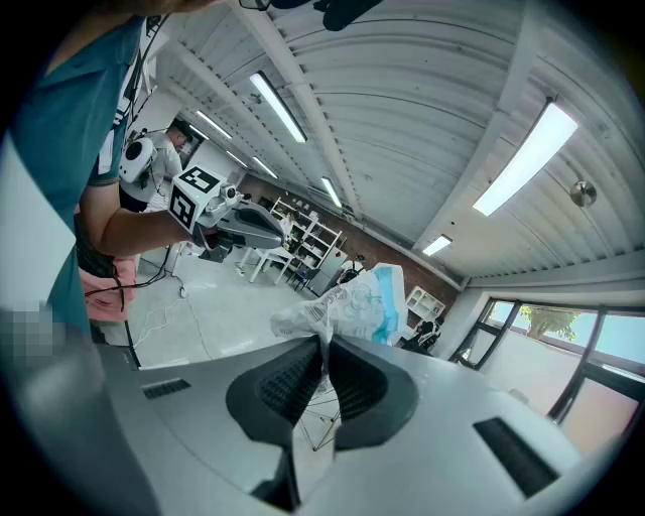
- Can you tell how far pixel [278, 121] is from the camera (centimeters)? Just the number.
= 281.7
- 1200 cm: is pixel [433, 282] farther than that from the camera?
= nope
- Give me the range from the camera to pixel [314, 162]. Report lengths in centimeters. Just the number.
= 400.1
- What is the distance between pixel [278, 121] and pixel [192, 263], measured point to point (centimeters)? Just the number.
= 369.5
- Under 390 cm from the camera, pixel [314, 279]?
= nope
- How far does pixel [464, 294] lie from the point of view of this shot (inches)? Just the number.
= 156.6
